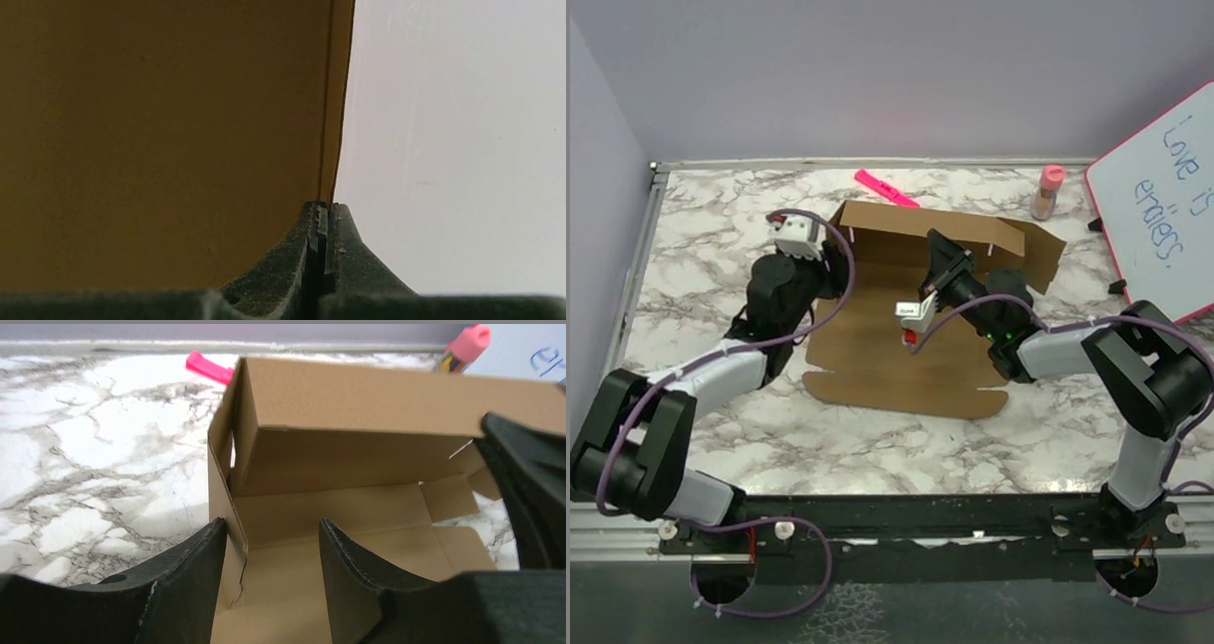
The spot at 529,157 and the spot at 49,50 differ in depth, and the closer of them is the spot at 49,50.
In camera coordinates, the cardboard panel at 109,88 has a depth of 21.5 centimeters.
When the spot at 474,142 and the spot at 296,88 are compared by distance to the camera, the closer is the spot at 296,88.
Measured from the camera, the spot at 289,177 is 20.2 centimeters away.
The straight-line distance between the spot at 529,157 and the cardboard panel at 109,88 is 43.8 centimeters.
